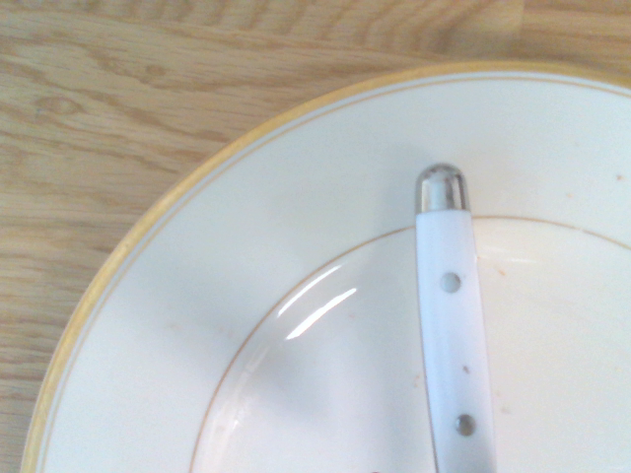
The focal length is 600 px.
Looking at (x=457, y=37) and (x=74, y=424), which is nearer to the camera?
(x=74, y=424)

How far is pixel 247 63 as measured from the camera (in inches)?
7.71

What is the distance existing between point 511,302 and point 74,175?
0.14 metres

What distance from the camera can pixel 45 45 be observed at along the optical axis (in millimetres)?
200

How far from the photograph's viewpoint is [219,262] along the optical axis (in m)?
0.17

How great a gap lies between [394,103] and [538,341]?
0.08 m

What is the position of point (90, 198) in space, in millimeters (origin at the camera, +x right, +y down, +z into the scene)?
(-73, -10, 194)

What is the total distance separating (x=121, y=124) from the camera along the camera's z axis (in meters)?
0.20

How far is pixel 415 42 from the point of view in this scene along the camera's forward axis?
0.635 feet

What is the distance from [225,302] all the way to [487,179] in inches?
3.20

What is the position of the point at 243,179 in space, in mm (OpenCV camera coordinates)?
(-20, -14, 165)

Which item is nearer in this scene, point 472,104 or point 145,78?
point 472,104

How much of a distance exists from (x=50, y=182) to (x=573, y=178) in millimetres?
159

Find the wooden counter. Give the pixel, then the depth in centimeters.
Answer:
[118,88], 19.7 centimeters

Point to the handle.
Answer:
[449,324]

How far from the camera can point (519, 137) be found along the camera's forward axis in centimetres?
16.5

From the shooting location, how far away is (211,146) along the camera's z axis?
0.19 metres

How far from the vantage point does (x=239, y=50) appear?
197mm

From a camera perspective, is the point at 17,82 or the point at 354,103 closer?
the point at 354,103
